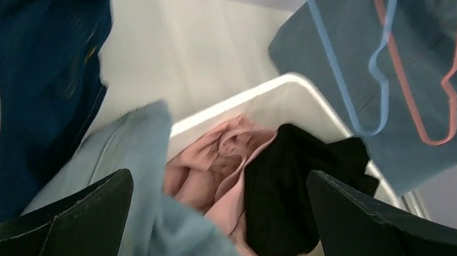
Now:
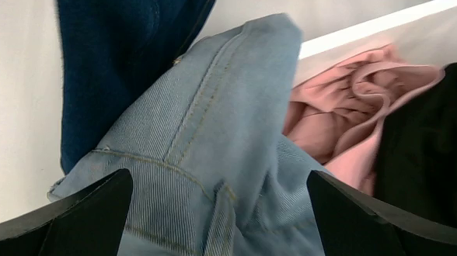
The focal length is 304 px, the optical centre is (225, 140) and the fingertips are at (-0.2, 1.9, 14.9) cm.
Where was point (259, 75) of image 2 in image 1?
[140, 156]
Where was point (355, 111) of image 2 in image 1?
[226, 166]
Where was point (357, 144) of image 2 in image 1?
[228, 191]
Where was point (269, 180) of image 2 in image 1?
[156, 230]
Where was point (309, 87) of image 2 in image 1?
[188, 153]
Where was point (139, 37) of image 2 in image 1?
[44, 143]
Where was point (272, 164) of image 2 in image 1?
[157, 219]
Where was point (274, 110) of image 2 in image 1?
[153, 179]
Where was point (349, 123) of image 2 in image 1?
[223, 176]
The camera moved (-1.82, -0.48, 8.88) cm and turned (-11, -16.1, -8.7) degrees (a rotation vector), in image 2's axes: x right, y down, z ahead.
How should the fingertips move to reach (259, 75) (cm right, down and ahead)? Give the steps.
Same point in image 1: (140, 156)
Lens distortion: small
With the camera's turn undone = (140, 156) rotated by (11, 16.1, 8.7) degrees = (230, 91)
Disparity in x = 230 − 259 = -29 px
Pixels from centre = 230 − 225 = 5 px
Depth = (focal length × move right − pixels from centre × move ahead) / disparity = (304 × (-1.82) − 5 × 8.88) / (-29) = (-553.28 − 44.4) / (-29) = -597.68 / (-29) = 20.6 cm
Right of the camera = (x − centre x) × depth / focal length = (259 − 225) × 20.6 / 304 = 2.3 cm
Down from the camera = (y − centre y) × depth / focal length = (75 − 140) × 20.6 / 304 = -4.4 cm
From the fingertips = (right, down, depth) − fingertips = (2.3, -4.4, 20.6) − (-0.2, 1.9, 14.9) = (2.5, -6.3, 5.7) cm
Between the fingers? no
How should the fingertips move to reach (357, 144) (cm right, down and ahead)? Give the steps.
Same point in image 1: (228, 191)
Lens distortion: small
With the camera's turn undone = (228, 191) rotated by (11, 16.1, 8.7) degrees = (312, 139)
Disparity in x = 312 − 357 = -45 px
Pixels from centre = 312 − 225 = 87 px
Depth = (focal length × move right − pixels from centre × move ahead) / disparity = (304 × (-1.82) − 87 × 8.88) / (-45) = (-553.28 − 772.56) / (-45) = -1325.84 / (-45) = 29.5 cm
Right of the camera = (x − centre x) × depth / focal length = (357 − 225) × 29.5 / 304 = 12.8 cm
Down from the camera = (y − centre y) × depth / focal length = (144 − 140) × 29.5 / 304 = 0.4 cm
From the fingertips = (right, down, depth) − fingertips = (12.8, 0.4, 29.5) − (-0.2, 1.9, 14.9) = (13.0, -1.5, 14.6) cm
Between the fingers? no
